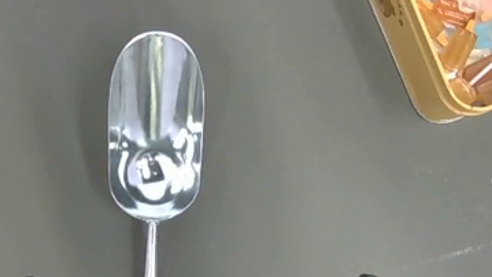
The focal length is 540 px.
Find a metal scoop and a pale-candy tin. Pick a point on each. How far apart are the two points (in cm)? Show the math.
Metal scoop: pixel (155, 151), depth ~ 33.4 cm
Pale-candy tin: pixel (407, 69), depth ~ 34.8 cm
Offset in the image plane ~ 17.3 cm
Depth offset = 34.8 - 33.4 = 1.4 cm
Straight-line distance = sqrt(offset in the image plane**2 + depth offset**2) = sqrt(17.3**2 + 1.4**2) = 17.4 cm
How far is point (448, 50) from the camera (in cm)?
35.0
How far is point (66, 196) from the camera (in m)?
0.379
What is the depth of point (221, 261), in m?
0.376
